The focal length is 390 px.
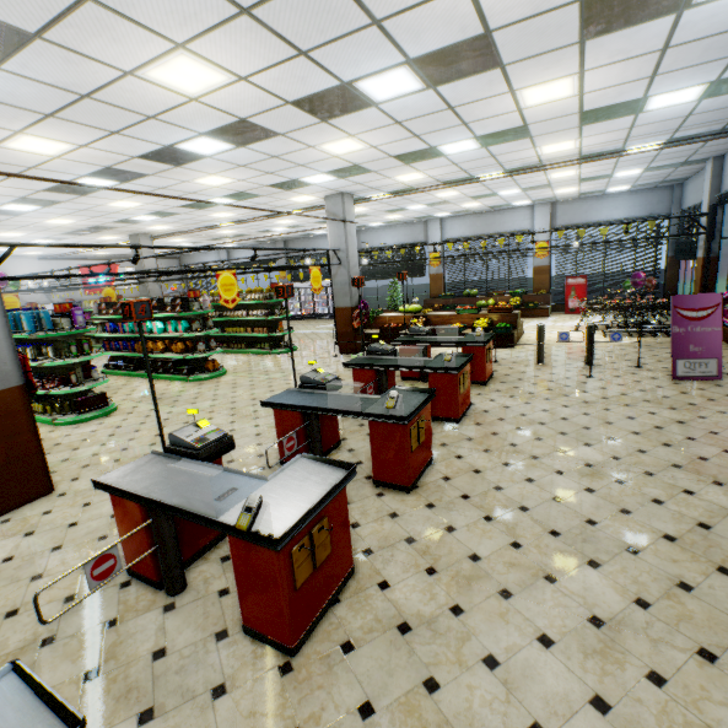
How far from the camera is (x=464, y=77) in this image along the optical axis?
513 centimetres

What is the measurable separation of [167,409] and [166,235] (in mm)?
10923

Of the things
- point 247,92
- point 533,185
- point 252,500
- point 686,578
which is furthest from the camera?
point 533,185

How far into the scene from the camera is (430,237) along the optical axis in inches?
807

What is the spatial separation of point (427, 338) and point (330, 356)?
444 cm

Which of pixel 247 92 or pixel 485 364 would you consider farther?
pixel 485 364

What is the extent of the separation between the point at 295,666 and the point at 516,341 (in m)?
11.4

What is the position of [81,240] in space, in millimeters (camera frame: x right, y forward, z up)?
(-12481, 17047, 5489)

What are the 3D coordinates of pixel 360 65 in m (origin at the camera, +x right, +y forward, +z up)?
(-0.04, 4.58, 3.53)

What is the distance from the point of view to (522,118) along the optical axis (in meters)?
6.82

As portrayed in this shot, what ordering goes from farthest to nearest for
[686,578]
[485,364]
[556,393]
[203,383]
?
[203,383] > [485,364] > [556,393] > [686,578]

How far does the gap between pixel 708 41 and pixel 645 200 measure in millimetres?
14073

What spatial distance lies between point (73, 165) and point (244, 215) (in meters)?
7.45

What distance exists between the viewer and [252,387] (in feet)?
32.6

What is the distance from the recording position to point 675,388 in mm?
7540

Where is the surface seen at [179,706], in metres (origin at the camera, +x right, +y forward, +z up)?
(-1.19, 2.55, -2.20)

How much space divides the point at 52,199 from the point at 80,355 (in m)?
4.29

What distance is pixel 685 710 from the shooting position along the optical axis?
2351 mm

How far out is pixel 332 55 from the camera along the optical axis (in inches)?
170

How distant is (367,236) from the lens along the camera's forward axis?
22.4 meters

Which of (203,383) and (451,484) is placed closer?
(451,484)

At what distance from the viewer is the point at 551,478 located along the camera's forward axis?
484 cm

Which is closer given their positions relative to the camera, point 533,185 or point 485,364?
point 485,364
